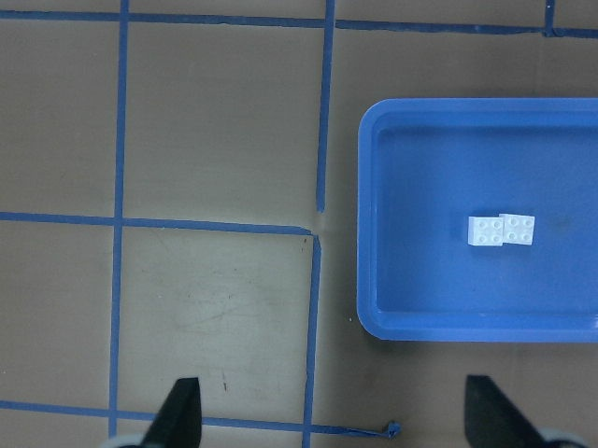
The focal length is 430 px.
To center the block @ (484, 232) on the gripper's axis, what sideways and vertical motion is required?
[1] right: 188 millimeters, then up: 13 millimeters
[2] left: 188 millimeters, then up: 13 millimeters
[1] right: 188 millimeters, then up: 13 millimeters
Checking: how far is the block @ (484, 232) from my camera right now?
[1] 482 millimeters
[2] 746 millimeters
[1] 482 millimeters
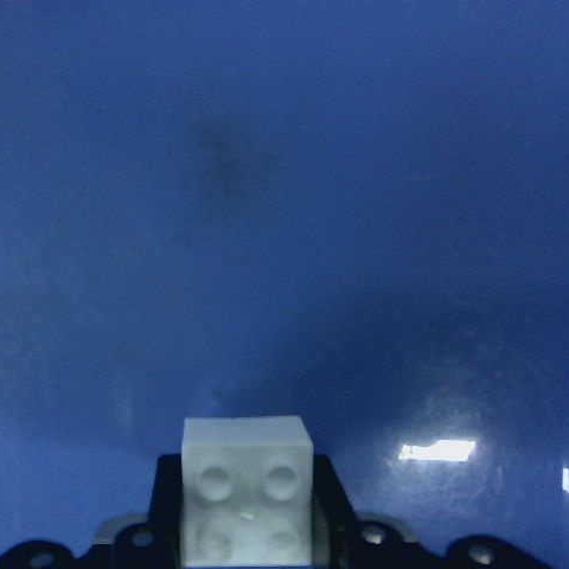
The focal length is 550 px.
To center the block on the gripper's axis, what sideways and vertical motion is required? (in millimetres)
left: 1 millimeter, then up: 13 millimeters
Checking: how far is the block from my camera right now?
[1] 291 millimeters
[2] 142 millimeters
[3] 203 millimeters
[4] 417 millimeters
[2] 142 millimeters
